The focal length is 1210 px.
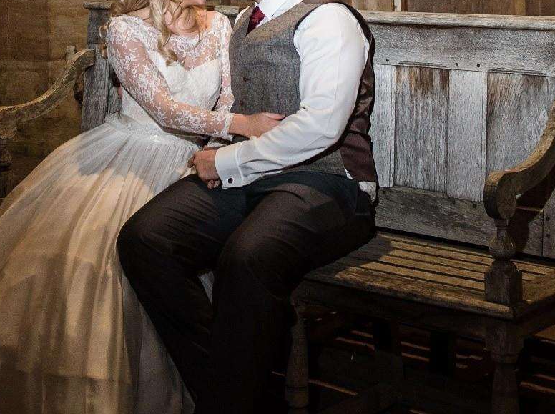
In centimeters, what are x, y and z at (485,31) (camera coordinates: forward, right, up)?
(339, 58, 49)

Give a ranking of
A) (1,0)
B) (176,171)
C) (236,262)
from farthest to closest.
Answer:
(1,0) > (176,171) > (236,262)

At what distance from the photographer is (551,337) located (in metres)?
4.28

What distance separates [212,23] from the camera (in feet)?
12.4

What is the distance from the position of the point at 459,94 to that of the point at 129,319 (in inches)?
45.1

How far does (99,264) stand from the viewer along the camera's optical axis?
3210 millimetres

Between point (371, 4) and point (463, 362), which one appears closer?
point (463, 362)

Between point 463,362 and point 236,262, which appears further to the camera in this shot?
point 463,362

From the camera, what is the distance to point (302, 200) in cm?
317

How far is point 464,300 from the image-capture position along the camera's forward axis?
2.94 metres

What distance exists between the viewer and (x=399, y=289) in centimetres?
306

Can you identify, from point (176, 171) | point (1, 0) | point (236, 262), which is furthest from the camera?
point (1, 0)

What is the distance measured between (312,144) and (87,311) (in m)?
0.73

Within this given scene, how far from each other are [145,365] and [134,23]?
3.53 ft

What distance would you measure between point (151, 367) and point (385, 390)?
0.82 m

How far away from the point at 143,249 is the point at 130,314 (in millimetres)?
179

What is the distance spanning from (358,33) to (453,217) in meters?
0.65

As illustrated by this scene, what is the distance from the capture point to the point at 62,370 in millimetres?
3075

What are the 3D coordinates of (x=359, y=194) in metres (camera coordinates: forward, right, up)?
(3.33, 0.22, 0.03)

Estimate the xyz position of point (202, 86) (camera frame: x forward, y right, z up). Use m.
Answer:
(3.69, -0.23, 0.37)

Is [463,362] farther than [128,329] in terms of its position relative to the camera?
Yes

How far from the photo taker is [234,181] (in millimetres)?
3266

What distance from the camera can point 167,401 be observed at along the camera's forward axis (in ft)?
10.4
